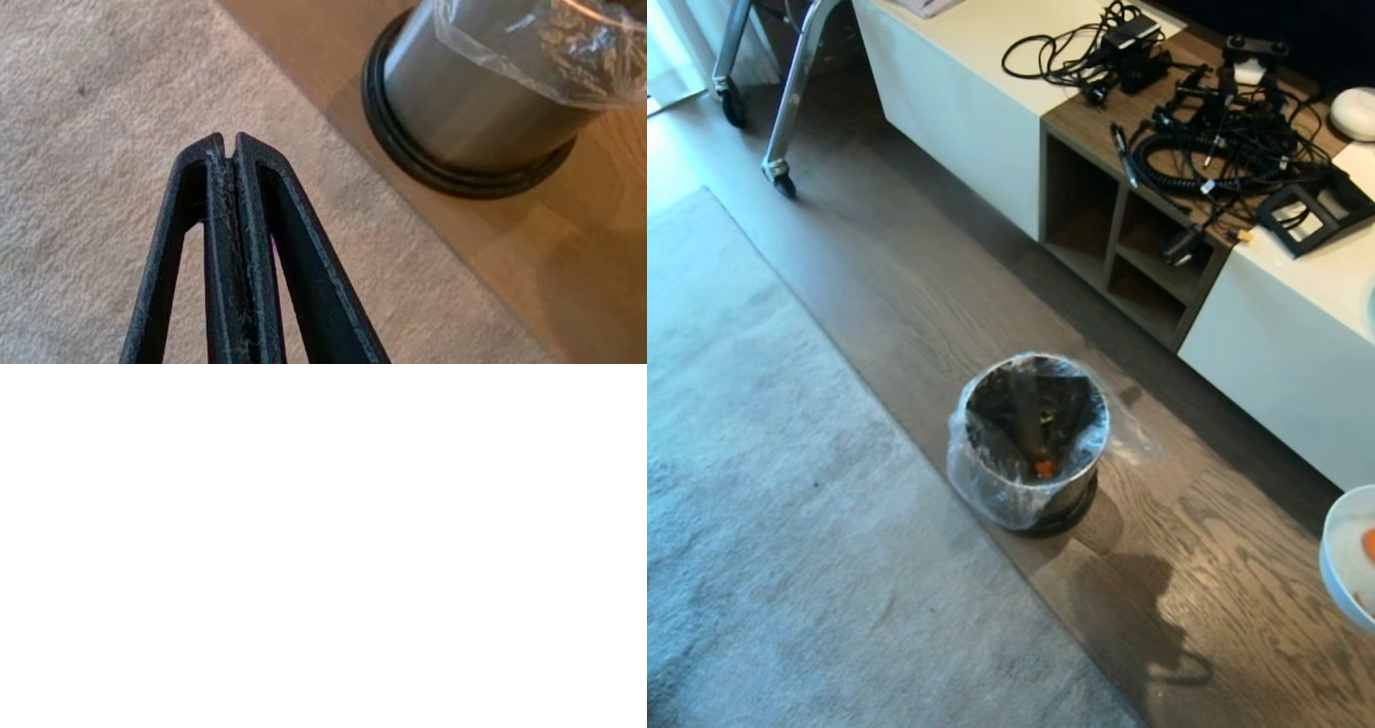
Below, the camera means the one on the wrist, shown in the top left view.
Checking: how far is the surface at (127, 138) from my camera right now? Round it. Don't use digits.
seventy-seven centimetres
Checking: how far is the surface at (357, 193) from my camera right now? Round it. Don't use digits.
eighty-one centimetres
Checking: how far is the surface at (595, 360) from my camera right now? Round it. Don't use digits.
eighty centimetres
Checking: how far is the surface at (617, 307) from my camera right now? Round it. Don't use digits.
eighty-three centimetres
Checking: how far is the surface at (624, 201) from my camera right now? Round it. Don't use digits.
eighty-seven centimetres
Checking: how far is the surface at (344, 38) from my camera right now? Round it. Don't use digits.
eighty-eight centimetres
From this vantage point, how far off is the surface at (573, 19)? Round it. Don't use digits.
fifty-five centimetres
